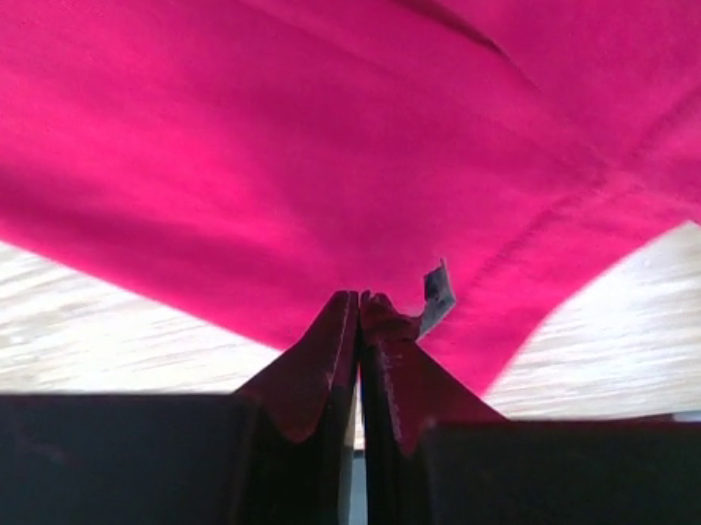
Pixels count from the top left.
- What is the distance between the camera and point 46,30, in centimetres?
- 12.8cm.
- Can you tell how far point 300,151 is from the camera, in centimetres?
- 14.0cm.
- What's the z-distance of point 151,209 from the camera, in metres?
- 0.162m.
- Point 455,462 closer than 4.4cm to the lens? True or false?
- True.
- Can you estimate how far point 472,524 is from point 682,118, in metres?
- 0.113m.
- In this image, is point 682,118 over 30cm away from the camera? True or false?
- False.
